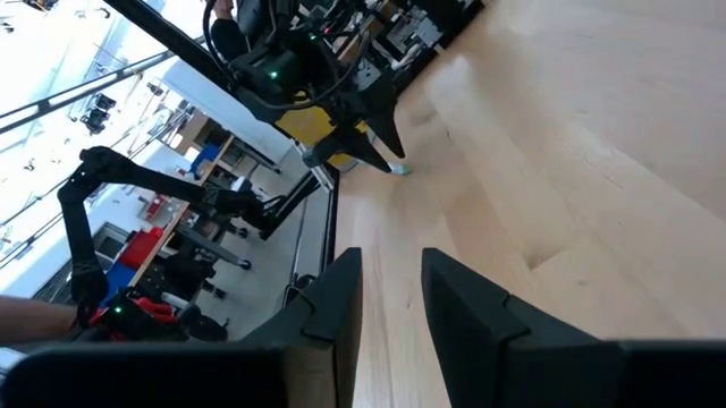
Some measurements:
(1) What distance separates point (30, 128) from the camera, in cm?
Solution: 428.0 centimetres.
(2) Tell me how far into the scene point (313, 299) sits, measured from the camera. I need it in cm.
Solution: Somewhere near 7.2 centimetres.
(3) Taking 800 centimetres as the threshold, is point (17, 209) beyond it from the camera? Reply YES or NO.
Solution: NO.
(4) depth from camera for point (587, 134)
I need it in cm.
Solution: It's 28.3 centimetres away.
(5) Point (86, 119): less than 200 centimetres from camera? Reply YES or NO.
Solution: NO.
